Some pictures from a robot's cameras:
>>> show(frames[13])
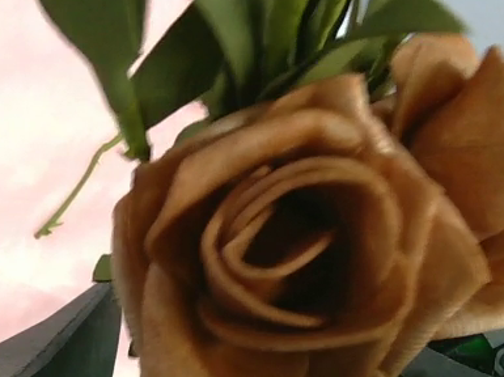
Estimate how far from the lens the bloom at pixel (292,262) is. Approximately 7.4 centimetres
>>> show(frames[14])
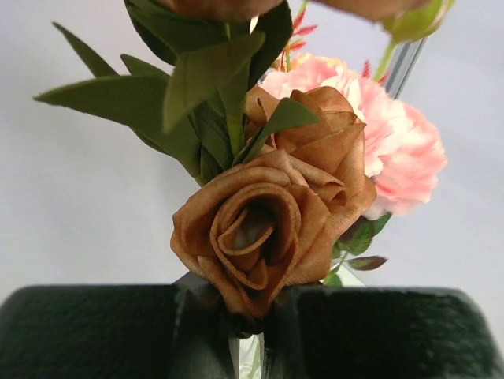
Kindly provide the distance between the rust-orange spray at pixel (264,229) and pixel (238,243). Approximately 0.8 centimetres
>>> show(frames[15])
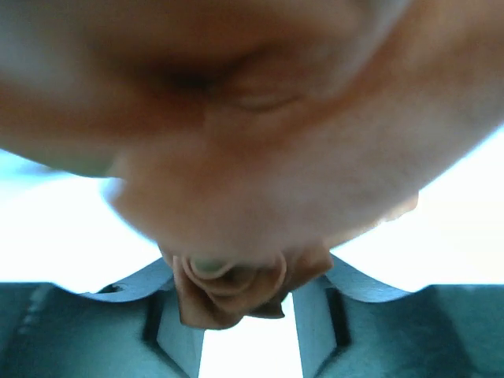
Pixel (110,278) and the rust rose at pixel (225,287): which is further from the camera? Pixel (110,278)
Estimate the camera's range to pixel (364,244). Approximately 44.3 centimetres
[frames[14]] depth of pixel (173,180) Approximately 36.8 centimetres
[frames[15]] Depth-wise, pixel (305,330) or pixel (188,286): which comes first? Pixel (188,286)
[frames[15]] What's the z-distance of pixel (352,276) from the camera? Approximately 8.3 centimetres
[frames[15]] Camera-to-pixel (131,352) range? Approximately 6.0 centimetres
